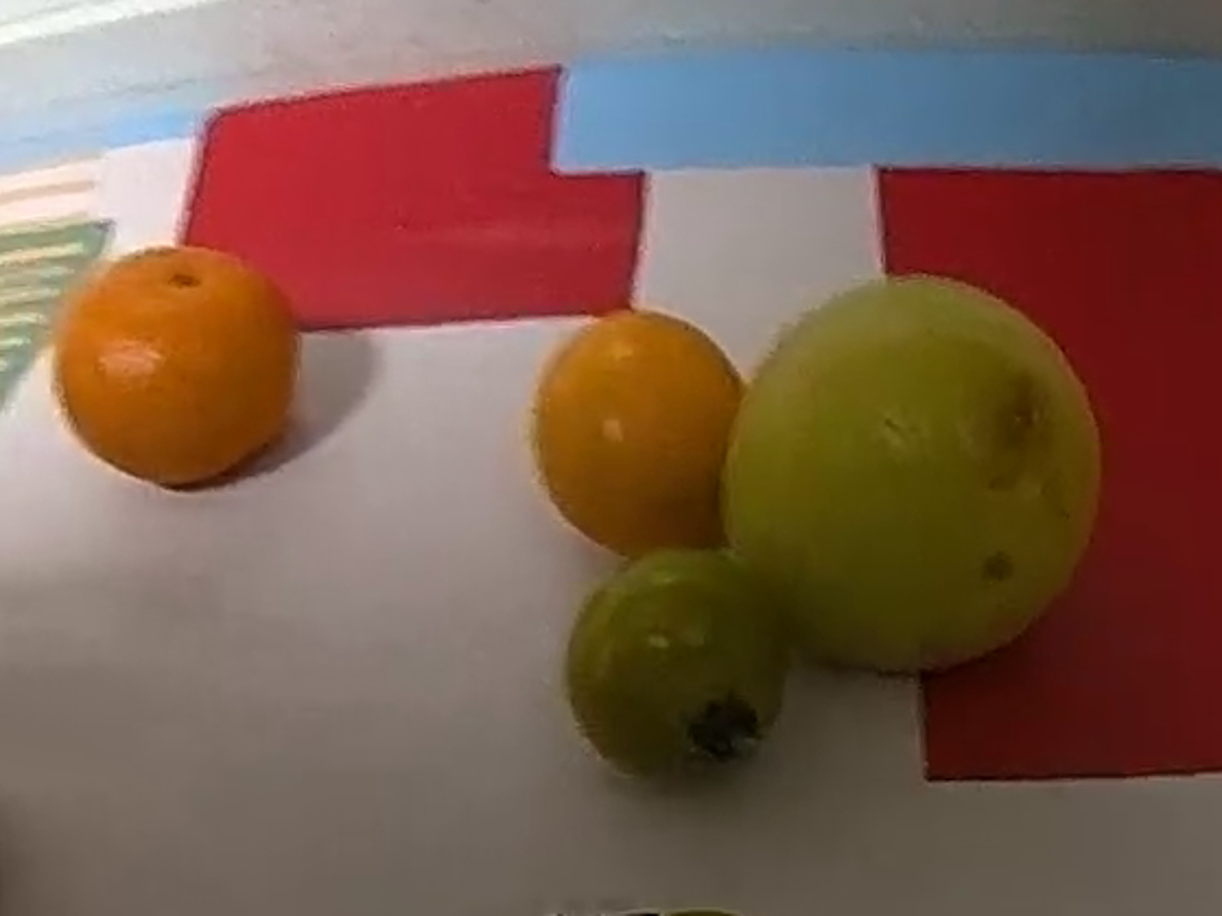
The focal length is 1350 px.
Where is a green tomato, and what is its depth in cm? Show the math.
Pixel: (676, 661)
Edges: (567, 662), (788, 662)
Size in the image = 788 − 567 = 221 px
Real size ≈ 2.6 cm
Depth = focal length × real size ÷ size in the image = 1350 × 2.6 ÷ 221 = 15.9 cm
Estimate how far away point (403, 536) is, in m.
0.206
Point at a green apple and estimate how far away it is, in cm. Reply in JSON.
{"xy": [908, 484], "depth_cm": 15.0}
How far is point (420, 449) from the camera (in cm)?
22.0
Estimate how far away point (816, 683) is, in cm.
17.8
